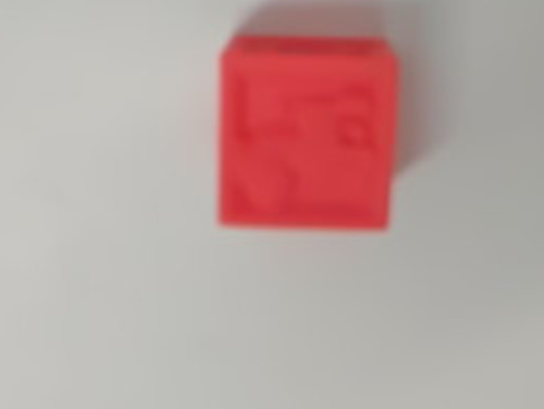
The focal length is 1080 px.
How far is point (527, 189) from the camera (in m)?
0.386
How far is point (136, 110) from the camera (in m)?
0.381
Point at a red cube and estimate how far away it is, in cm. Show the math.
Position in the image: (309, 103)
Opposite edges: (221, 132), (395, 132)
Apparent span = 395 - 221 = 174 px
True span ≈ 5.3 cm
Depth = focal length × true span / apparent span = 1080 × 5.3 / 174 = 32.9 cm
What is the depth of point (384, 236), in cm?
39.2
